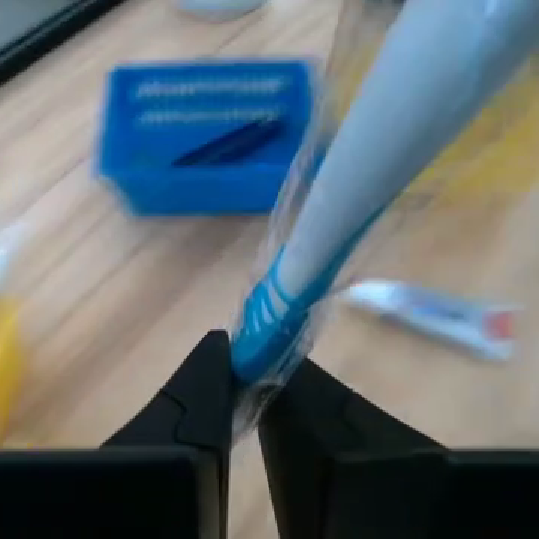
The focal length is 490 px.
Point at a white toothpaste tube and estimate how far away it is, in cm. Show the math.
Pixel: (461, 322)
Edges: (345, 299), (513, 336)
Size in the image = √((513 - 345)² + (336 - 299)²) = 172 px
Physical size ≈ 10.8 cm
Distance from the camera = focal length × physical size / size in the image = 490 × 10.8 / 172 = 30.8 cm
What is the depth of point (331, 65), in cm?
42.8
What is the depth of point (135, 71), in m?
0.365
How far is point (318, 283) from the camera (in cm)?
7.2
